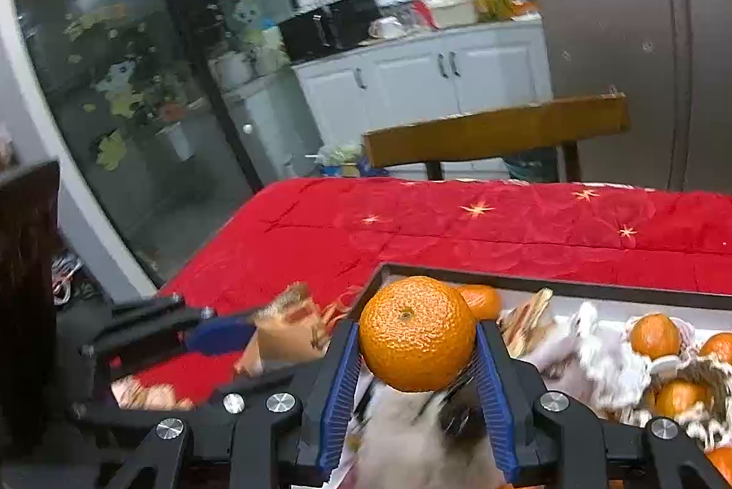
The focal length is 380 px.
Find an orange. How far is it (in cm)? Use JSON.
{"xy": [418, 324], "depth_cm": 10.9}
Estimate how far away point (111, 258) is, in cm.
113.4
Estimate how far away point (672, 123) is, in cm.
91.4
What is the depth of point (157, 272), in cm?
142.7
